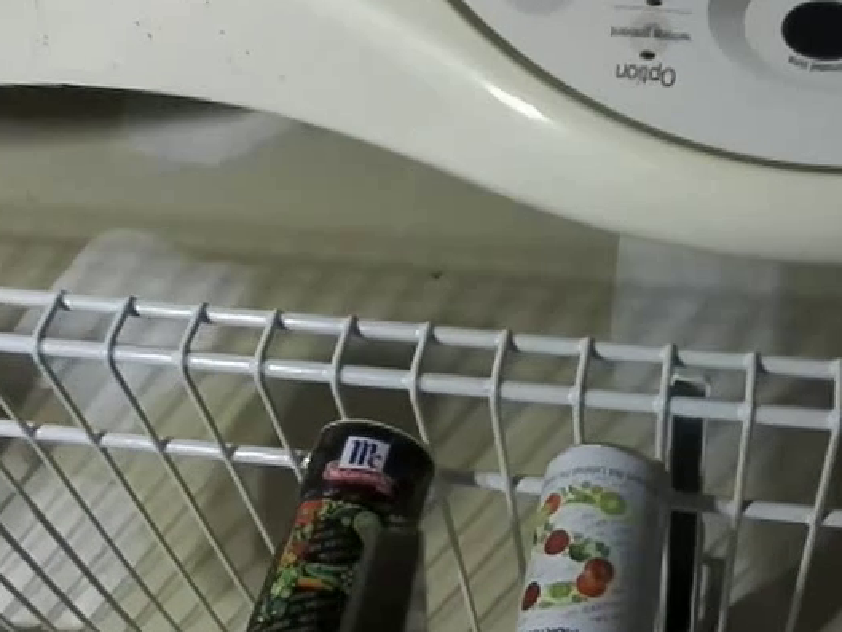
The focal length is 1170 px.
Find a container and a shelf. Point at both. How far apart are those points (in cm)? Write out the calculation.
Container: pixel (579, 596), depth ≈ 32.8 cm
Shelf: pixel (453, 337), depth ≈ 36.5 cm
Offset in the image plane ≈ 8.4 cm
Depth offset = 36.5 - 32.8 = 3.7 cm
Distance = √(offset in the image plane² + depth offset²) = √(8.4² + 3.7²) = 9.2 cm
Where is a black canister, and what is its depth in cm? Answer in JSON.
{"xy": [318, 546], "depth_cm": 34.4}
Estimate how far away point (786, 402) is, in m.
0.346
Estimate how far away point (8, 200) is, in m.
0.900
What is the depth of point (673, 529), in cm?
41.4
